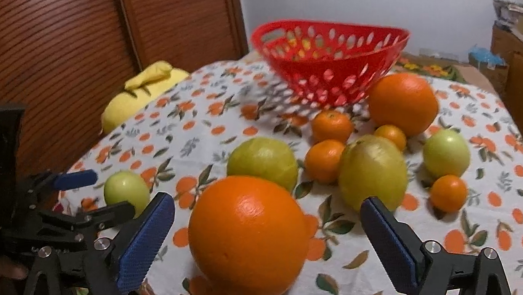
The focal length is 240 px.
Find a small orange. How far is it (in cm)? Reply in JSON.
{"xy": [321, 162], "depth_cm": 20.6}
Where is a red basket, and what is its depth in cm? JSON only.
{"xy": [329, 64], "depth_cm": 24.5}
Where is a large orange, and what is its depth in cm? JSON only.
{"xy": [249, 238], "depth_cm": 11.1}
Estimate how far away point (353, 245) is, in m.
0.16
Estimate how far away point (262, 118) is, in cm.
33.2
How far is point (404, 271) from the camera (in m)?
0.06
